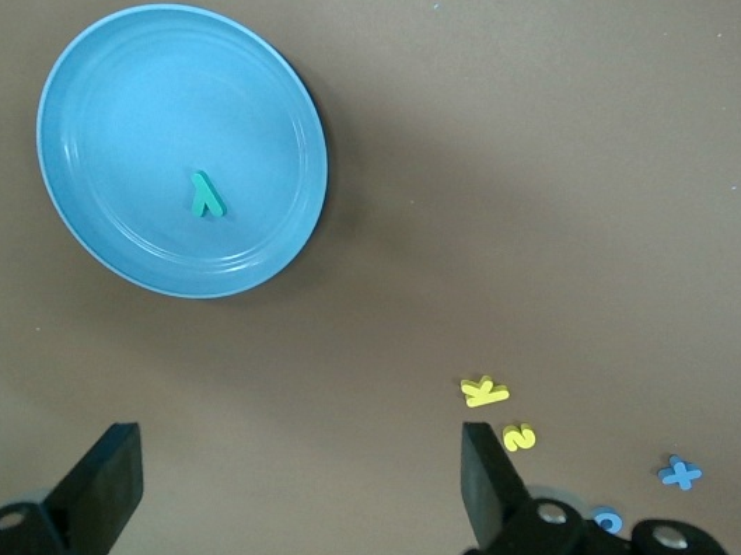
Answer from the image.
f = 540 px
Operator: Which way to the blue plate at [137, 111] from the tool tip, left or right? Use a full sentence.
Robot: Horizontally, the blue plate at [137, 111] is offset from the gripper to the left.
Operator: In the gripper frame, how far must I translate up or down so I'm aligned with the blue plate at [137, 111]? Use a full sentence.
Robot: The gripper's vertical error to the blue plate at [137, 111], expressed in its own frame, is 124 mm up.
